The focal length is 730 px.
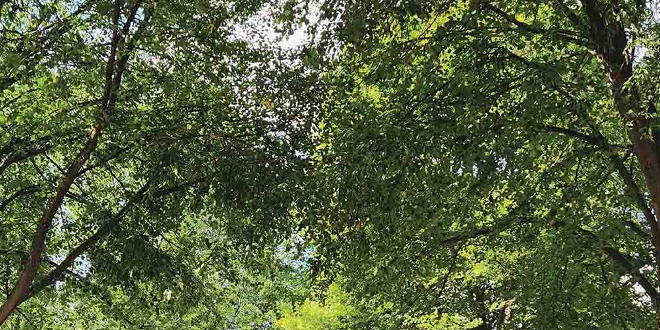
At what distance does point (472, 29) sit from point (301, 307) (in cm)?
1161

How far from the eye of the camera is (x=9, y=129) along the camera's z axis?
347 inches

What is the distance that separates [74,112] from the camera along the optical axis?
8726 mm

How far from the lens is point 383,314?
54.1 ft

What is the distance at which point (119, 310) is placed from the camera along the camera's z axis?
11.7 metres

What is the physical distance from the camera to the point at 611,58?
7.69 meters

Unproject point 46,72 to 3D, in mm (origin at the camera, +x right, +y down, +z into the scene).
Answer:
(-3338, -1092, 8388)

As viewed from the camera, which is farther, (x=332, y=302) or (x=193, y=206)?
(x=332, y=302)

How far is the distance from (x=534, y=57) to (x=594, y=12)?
1856mm

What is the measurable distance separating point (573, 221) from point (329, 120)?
325 centimetres

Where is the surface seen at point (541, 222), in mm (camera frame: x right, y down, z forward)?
(2767, 757, 9872)

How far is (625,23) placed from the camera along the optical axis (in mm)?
7080

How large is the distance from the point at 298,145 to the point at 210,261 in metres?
2.83

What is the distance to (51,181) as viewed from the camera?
991cm

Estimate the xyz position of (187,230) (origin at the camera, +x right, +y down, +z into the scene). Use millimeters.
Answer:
(-2503, 1145, 12672)

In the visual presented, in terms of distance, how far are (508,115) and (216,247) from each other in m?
5.16

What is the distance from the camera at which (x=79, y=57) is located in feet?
26.1

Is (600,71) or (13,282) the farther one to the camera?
(13,282)

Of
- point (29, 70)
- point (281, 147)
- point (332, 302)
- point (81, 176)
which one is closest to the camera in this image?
point (29, 70)

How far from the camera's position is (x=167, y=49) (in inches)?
373

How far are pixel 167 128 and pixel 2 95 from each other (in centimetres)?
223

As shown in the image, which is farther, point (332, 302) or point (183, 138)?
point (332, 302)

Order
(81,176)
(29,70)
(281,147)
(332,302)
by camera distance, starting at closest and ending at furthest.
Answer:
(29,70), (281,147), (81,176), (332,302)
